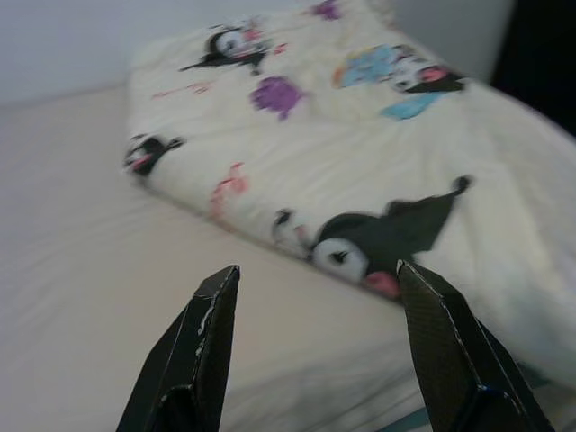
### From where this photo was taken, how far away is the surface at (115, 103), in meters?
0.831 m

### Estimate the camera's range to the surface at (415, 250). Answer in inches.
13.9 in

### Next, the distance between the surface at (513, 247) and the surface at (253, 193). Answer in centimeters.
27.8 cm

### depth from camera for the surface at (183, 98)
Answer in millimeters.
720 mm

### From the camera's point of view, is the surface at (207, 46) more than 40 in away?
no

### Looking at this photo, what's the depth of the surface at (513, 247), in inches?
12.6 in

